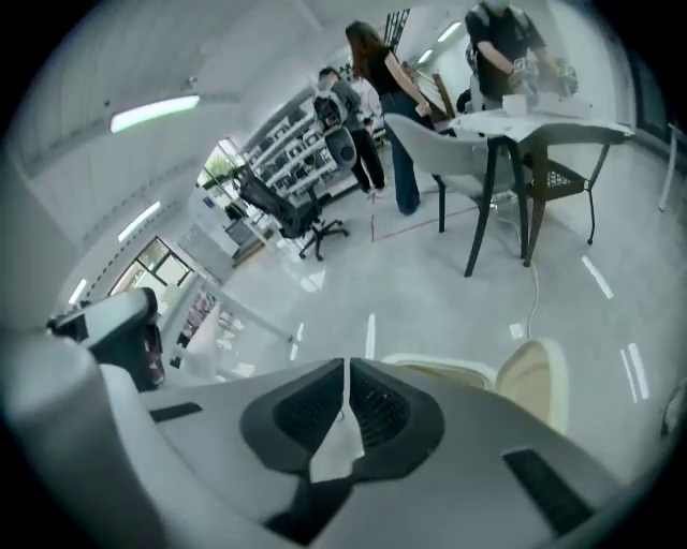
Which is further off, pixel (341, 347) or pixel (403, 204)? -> pixel (403, 204)
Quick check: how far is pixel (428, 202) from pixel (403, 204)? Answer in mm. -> roughly 263 millimeters
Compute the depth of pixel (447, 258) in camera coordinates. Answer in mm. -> roughly 882 millimeters
